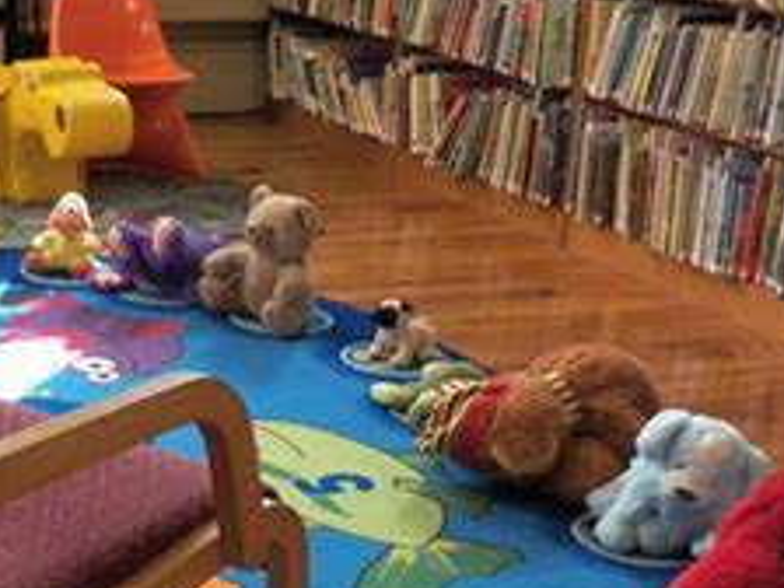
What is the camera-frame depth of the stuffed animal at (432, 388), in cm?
347.8
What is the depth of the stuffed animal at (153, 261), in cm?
414.5
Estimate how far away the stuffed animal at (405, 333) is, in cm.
372.9
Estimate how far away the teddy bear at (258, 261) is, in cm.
391.4
